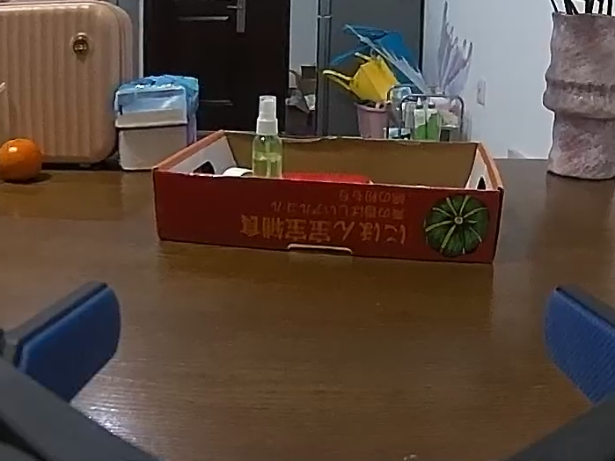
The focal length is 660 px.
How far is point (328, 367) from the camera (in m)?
0.40
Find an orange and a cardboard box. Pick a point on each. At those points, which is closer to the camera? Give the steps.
Orange: at (18, 158), depth ~ 79.6 cm
Cardboard box: at (329, 218), depth ~ 58.9 cm
Depths: 58.9 < 79.6
Answer: cardboard box
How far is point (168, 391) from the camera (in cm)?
36.2
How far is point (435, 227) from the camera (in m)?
0.58
